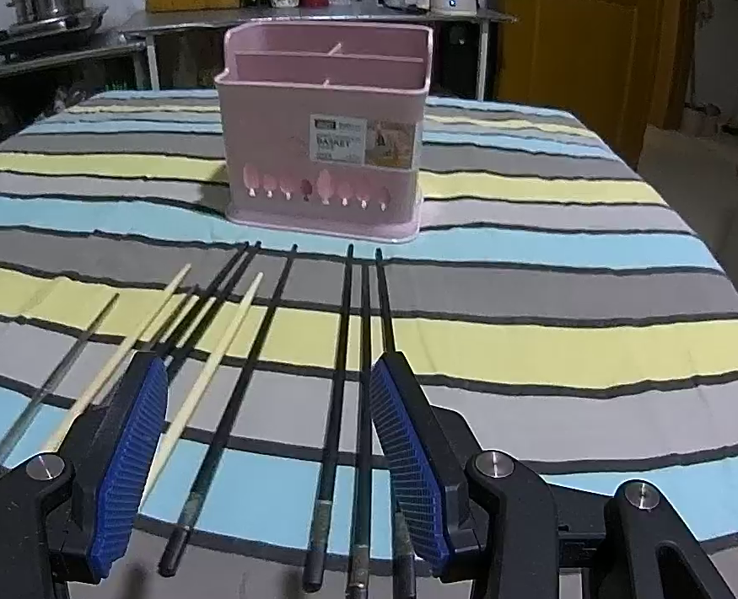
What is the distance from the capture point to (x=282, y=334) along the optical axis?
0.942 feet

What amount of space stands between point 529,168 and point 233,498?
401 millimetres

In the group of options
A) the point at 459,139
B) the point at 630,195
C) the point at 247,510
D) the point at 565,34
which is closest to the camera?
the point at 247,510

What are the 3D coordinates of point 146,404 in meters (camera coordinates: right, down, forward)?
(-0.044, 0.023, 0.098)

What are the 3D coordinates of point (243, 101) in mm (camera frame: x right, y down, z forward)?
(-82, -133, 324)

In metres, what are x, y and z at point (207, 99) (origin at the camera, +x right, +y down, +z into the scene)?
(-0.223, -0.281, 0.668)

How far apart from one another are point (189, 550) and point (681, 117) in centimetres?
371.5

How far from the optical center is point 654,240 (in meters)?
0.368

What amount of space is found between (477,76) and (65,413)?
1579mm

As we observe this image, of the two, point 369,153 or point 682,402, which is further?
point 369,153

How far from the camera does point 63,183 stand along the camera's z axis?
0.420m

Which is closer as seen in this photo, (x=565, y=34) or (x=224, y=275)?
(x=224, y=275)

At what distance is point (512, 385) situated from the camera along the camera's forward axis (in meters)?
0.265

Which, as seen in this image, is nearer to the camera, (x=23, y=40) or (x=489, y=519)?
(x=489, y=519)

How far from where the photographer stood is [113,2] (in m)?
1.403

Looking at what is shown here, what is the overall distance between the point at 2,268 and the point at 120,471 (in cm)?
32.4

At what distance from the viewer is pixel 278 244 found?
0.356 m

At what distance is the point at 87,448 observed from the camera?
0.258 ft

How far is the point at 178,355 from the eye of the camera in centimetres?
26.6

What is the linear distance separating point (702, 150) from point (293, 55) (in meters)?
3.323

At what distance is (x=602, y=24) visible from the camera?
1606mm

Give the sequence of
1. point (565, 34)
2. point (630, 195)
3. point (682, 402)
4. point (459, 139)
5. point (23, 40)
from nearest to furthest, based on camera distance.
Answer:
1. point (682, 402)
2. point (630, 195)
3. point (459, 139)
4. point (23, 40)
5. point (565, 34)

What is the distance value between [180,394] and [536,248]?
258mm
